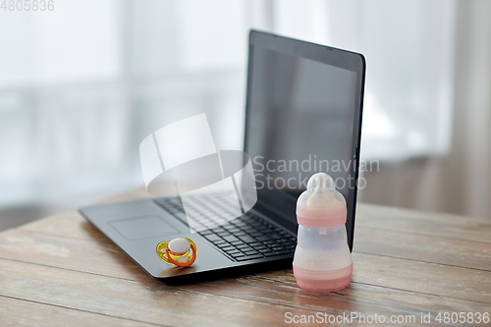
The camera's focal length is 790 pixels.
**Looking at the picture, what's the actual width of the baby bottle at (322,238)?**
roughly 5.6 cm

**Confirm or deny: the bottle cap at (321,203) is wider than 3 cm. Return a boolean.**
true

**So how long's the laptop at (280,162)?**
roughly 40.8 cm

